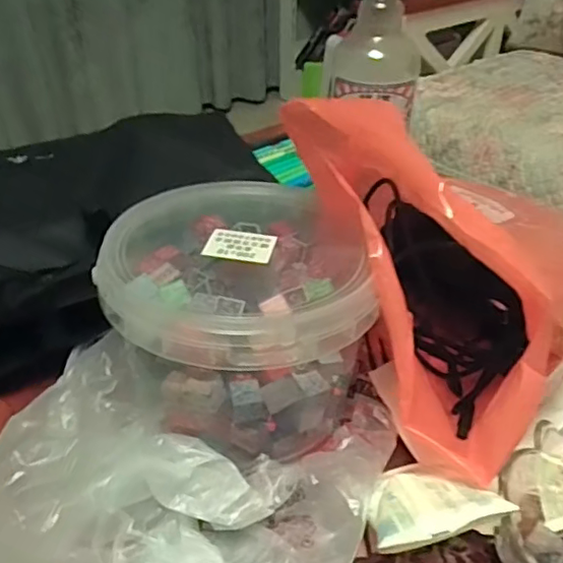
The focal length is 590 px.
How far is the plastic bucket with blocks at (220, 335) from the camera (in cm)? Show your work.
Edge pixels: (100, 306), (378, 306)
Actual size ≈ 22.2 cm
Size in pixels = 378 − 100 = 278 px
Depth = focal length × actual size ÷ size in pixels = 590 × 22.2 ÷ 278 = 47.1 cm
